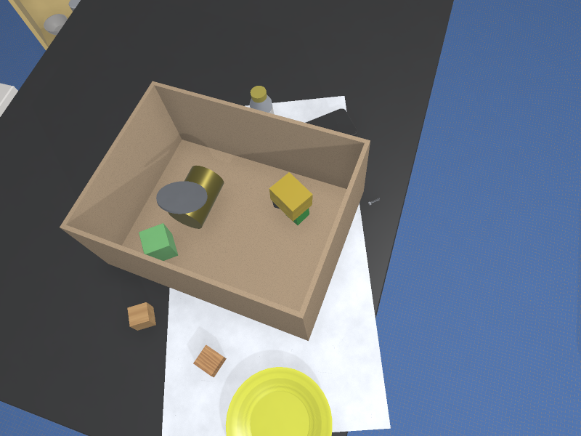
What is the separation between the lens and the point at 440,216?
66.63 inches

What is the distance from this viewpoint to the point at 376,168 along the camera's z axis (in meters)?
0.896

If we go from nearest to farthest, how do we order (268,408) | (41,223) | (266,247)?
(268,408)
(266,247)
(41,223)

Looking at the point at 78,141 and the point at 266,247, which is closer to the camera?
the point at 266,247

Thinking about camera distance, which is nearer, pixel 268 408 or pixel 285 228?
pixel 268 408

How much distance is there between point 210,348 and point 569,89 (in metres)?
1.856

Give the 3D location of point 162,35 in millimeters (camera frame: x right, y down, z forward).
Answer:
(-307, -435, 1095)

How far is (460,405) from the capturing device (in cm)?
142.2

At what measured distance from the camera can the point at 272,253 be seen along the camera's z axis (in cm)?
83.5

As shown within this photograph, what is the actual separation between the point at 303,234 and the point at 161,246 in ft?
0.837

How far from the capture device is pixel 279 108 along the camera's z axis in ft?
3.200

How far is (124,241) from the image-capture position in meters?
0.870

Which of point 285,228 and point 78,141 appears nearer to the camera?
point 285,228

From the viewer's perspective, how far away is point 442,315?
1.541m

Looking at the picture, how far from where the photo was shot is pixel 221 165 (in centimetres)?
92.4

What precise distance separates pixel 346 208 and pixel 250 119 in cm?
23.4

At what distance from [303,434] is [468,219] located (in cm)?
120.5

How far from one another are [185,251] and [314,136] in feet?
1.048

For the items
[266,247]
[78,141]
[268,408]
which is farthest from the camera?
[78,141]

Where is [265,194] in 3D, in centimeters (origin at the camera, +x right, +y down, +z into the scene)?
(-4.9, -4.6, 88.8)

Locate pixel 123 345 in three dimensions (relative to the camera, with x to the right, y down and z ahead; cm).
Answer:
(-28.9, 22.0, 79.0)

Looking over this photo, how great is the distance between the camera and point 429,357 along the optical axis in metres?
1.488

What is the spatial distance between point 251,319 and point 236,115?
13.92 inches
